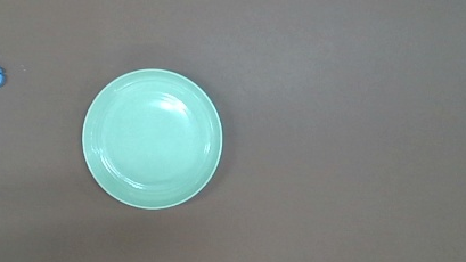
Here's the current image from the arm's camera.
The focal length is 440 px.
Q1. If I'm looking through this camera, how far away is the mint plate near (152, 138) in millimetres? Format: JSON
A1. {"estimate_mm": 639}

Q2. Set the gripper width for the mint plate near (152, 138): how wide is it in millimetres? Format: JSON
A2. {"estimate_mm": 198}

